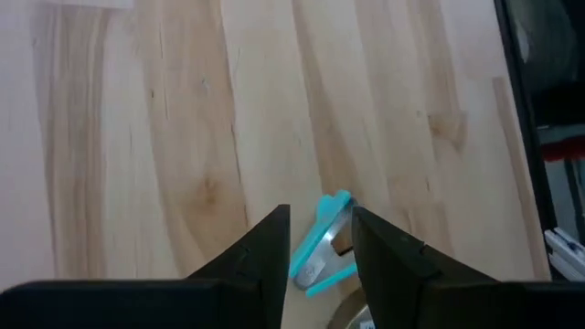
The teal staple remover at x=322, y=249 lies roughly 2 inches from the fingertips.
